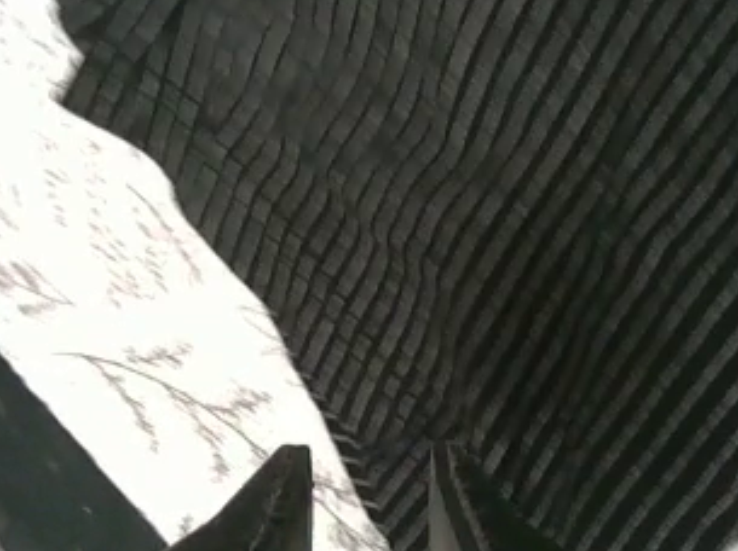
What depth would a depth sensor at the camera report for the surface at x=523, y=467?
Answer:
approximately 19.2 cm
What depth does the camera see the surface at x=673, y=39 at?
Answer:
approximately 15.9 cm
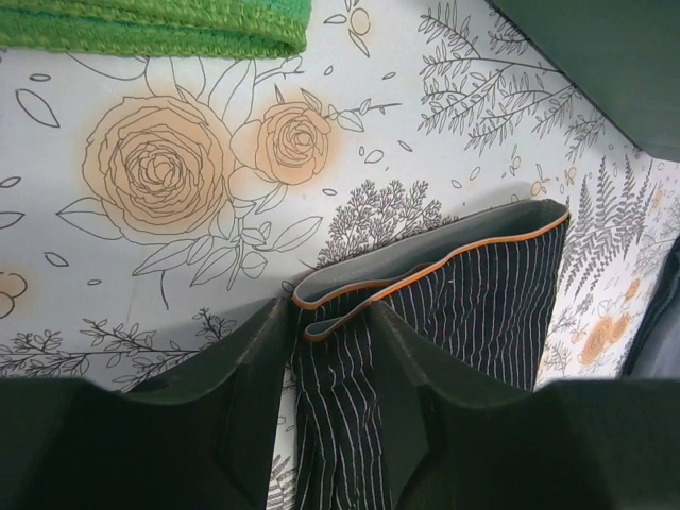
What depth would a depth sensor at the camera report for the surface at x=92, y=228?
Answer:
approximately 10.9 cm
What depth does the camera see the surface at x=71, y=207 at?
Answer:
approximately 10.5 cm
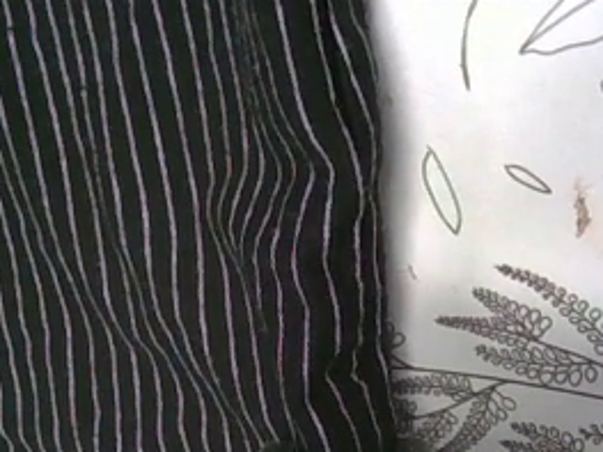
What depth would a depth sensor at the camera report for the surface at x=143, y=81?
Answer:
approximately 15.8 cm
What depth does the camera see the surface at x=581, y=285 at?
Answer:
approximately 12.8 cm
